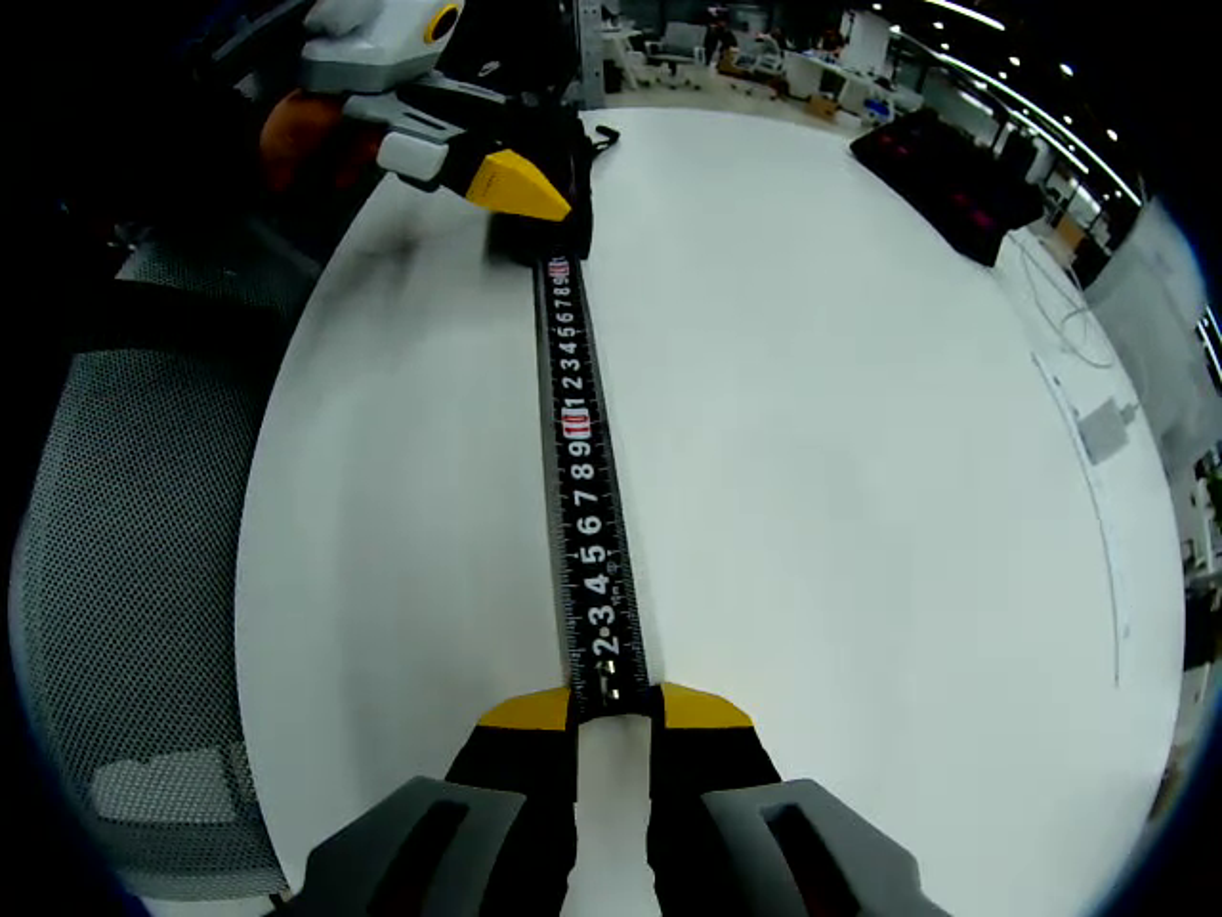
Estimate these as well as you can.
In this image, the depth of the numbered blade is roughly 133 mm.
The numbered blade has a width of 21 mm.
The camera sees the case at a depth of 193 mm.
